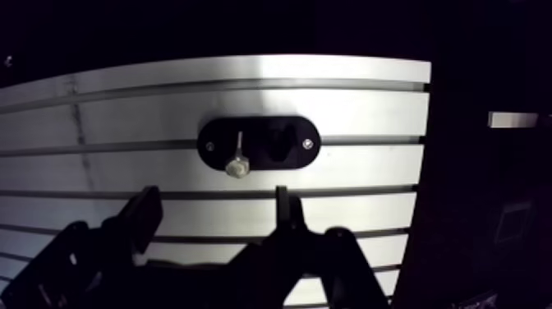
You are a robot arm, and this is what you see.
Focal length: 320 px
I'd like the distance from the camera to the spot at pixel (417, 82). Roughly is fine.
The spot at pixel (417, 82) appears at a camera distance of 26 cm.
How far is the spot at pixel (104, 76) from the spot at pixel (157, 145)? Roughly is fine.
The distance separating the spot at pixel (104, 76) and the spot at pixel (157, 145) is roughly 8 cm.
Report the depth value at the spot at pixel (479, 177). Roughly is fine.
The z-distance from the camera to the spot at pixel (479, 177) is 29 cm.
Depth of the spot at pixel (189, 217) from the viewer? Roughly is fine.
Looking through the camera, the spot at pixel (189, 217) is about 29 cm away.
From this vantage point, how far off is the spot at pixel (157, 145)? Roughly is fine.
The distance between the camera and the spot at pixel (157, 145) comes out to 28 cm.
How far into the scene is the spot at pixel (104, 76), counting from the camera? Roughly is fine.
Seen from the camera, the spot at pixel (104, 76) lies at a depth of 25 cm.
Estimate the distance from the camera to the spot at pixel (112, 171). Roughly is fine.
The spot at pixel (112, 171) appears at a camera distance of 28 cm.
